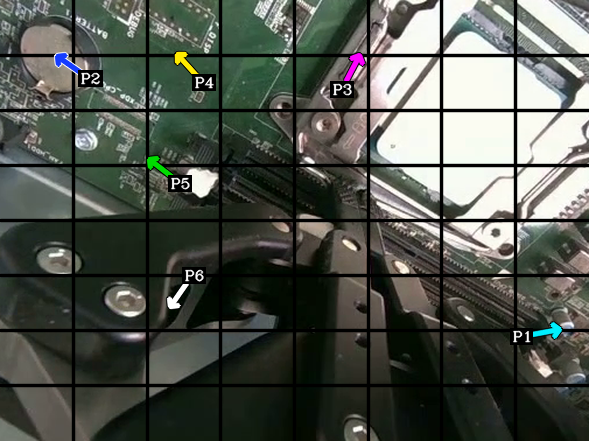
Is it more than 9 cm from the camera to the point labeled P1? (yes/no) Yes.
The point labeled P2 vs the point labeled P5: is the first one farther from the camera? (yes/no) No.
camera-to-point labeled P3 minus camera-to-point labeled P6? 3.8 cm.
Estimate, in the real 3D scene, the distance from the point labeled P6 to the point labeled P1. 15.2 cm.
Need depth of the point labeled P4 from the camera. 14.3 cm.
